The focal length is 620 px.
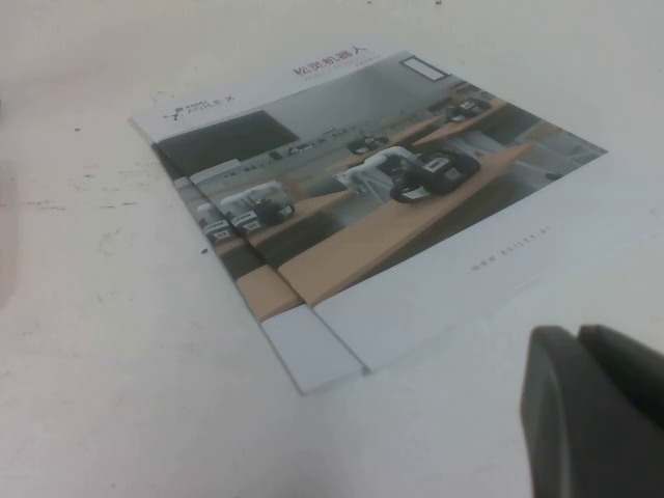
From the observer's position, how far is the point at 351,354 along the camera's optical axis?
28.2 centimetres

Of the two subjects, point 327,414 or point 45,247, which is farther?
point 45,247

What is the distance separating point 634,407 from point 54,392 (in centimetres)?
25.5

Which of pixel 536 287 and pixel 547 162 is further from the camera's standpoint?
pixel 547 162

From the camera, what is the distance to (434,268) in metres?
0.318

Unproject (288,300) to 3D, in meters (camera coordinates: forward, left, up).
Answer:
(0.309, 0.017, -0.022)

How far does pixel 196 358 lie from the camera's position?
28.8cm

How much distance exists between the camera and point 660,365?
0.096 m

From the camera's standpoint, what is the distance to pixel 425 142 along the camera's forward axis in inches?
16.03

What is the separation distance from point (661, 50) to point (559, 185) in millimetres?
208

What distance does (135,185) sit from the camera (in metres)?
0.397

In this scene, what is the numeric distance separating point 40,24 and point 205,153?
0.323 m

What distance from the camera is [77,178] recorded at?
0.408 m

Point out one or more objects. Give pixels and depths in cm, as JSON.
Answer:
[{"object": "brochure", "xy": [393, 197], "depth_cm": 36.5}]

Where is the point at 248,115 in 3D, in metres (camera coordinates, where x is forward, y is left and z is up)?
(0.452, 0.054, 0.101)

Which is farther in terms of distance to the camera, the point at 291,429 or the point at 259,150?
the point at 259,150

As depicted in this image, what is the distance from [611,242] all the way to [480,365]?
0.109m

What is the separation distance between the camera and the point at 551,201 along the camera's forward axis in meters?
0.351
